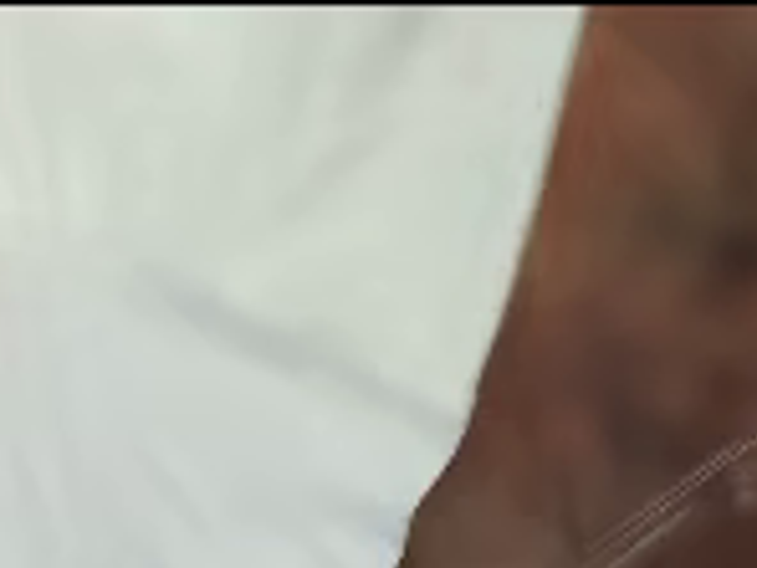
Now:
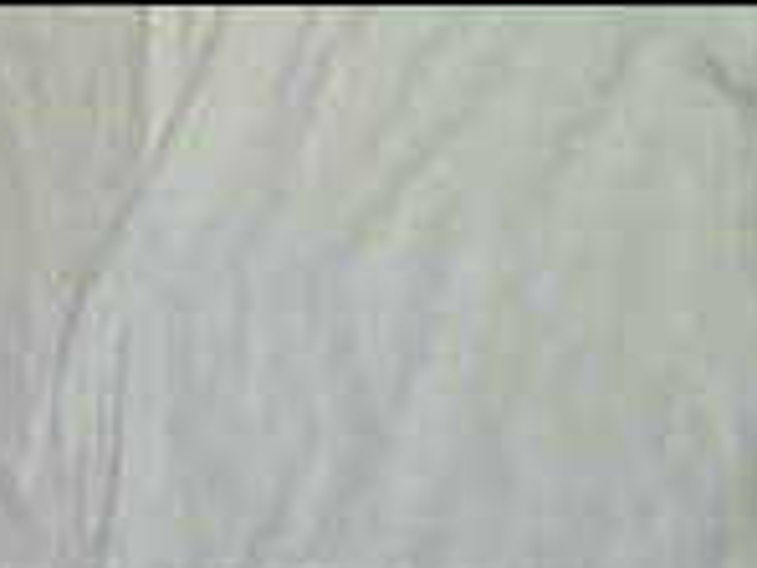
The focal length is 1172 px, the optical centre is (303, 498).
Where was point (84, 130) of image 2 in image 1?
out of view
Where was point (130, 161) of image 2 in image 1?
out of view
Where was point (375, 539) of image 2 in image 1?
[219, 298]
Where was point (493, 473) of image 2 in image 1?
[324, 134]
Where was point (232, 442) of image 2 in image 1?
[17, 224]
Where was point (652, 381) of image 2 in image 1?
out of view
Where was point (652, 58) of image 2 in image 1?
out of view
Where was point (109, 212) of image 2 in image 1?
out of view
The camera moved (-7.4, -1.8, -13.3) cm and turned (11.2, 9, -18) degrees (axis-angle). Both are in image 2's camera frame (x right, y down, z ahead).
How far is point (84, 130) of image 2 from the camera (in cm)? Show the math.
Match in image 1: out of view, so can't triangulate
Estimated depth: about 45.9 cm
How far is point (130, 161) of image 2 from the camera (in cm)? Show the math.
Match in image 1: out of view, so can't triangulate
Estimated depth: about 44.4 cm
